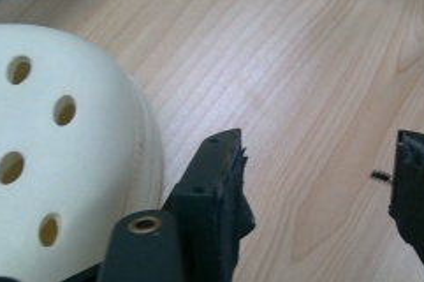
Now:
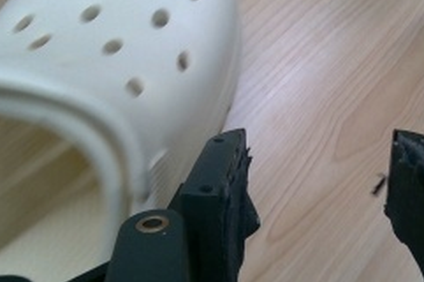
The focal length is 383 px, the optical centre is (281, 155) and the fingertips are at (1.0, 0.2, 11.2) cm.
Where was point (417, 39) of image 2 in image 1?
[375, 84]
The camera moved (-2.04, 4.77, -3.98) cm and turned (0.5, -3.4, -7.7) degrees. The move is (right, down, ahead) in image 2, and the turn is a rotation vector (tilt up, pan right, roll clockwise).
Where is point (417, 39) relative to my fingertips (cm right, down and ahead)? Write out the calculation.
Same point in image 1: (375, 84)
Lens distortion: small
With the camera's turn undone = (375, 84) rotated by (-0.5, 3.4, 7.7) degrees = (408, 101)
Disparity in y = 101 - 39 = 62 px
Pixels from centre = 101 - 155 = -54 px
Depth = (focal length × move down - pixels from centre × move ahead) / disparity = (383 × 4.77 - (-54) × (-3.98)) / 62 = (1826.91 - 214.92) / 62 = 1611.99 / 62 = 26.0 cm
Right of the camera = (x - centre x) × depth / focal length = (417 - 281) × 26.0 / 383 = 9.2 cm
Down from the camera = (y - centre y) × depth / focal length = (39 - 155) × 26.0 / 383 = -7.9 cm
Offset = (right, down, depth) - fingertips = (9.2, -7.9, 26.0) - (1.0, 0.2, 11.2) = (8.2, -8.1, 14.8) cm
If I closed now, would that point be between the fingertips? no
